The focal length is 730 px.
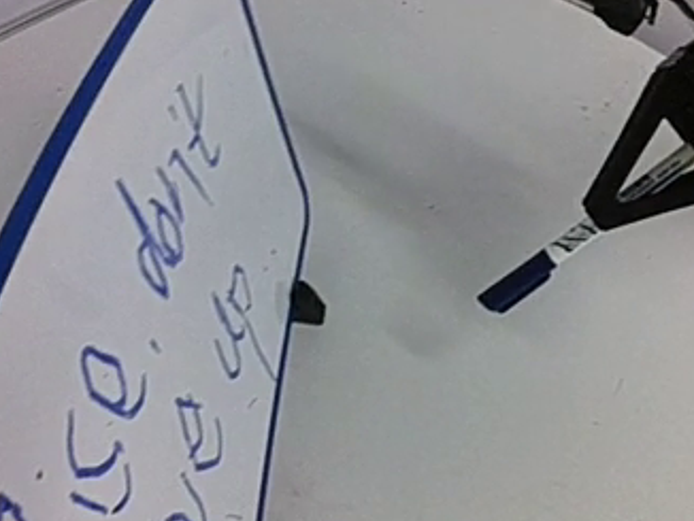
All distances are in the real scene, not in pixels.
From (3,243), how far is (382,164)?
367 mm

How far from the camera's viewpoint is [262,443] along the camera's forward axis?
13.71 inches

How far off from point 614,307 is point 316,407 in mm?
208

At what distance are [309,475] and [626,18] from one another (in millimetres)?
274

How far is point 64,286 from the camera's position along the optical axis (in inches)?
7.70

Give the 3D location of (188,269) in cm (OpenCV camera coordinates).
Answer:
(-6.2, 0.4, 27.8)

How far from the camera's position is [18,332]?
0.173m

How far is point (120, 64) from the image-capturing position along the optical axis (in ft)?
0.745

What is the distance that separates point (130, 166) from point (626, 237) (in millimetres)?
377

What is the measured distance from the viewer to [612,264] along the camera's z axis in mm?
477

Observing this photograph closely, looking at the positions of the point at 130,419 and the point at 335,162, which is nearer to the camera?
the point at 130,419

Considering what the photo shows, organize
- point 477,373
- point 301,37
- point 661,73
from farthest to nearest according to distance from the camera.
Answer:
point 301,37, point 477,373, point 661,73

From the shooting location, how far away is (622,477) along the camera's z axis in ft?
1.239

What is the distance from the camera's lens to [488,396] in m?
0.405

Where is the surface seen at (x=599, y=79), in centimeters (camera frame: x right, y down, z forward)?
(22.7, -16.4, 61.5)

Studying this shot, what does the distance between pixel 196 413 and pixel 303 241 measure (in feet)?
0.581

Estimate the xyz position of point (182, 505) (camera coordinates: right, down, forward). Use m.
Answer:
(-0.063, 0.091, 0.256)

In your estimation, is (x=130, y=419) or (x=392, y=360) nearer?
(x=130, y=419)

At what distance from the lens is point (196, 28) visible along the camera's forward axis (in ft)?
0.943

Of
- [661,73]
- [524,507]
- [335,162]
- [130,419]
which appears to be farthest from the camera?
[335,162]

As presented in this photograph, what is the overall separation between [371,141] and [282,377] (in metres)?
0.216

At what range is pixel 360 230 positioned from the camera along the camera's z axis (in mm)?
473

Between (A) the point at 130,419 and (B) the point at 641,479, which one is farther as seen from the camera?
(B) the point at 641,479
